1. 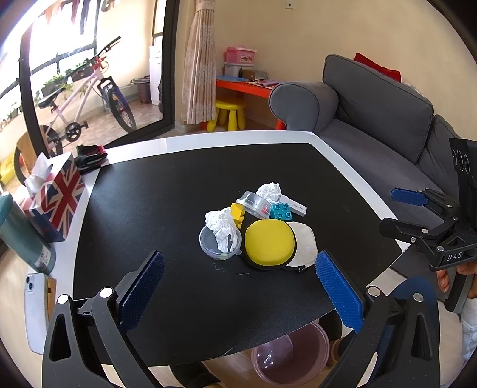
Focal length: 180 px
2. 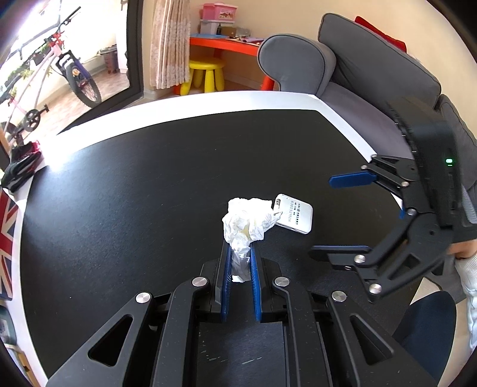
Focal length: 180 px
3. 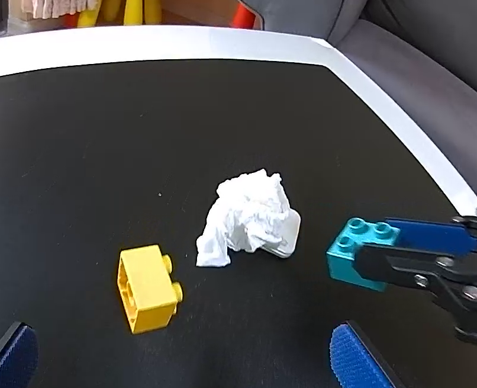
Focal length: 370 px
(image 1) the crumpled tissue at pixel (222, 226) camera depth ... 236 millimetres.
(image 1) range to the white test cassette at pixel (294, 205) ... 332 millimetres.
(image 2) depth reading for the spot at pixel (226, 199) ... 207 millimetres.
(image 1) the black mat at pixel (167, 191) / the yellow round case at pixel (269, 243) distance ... 224 millimetres.
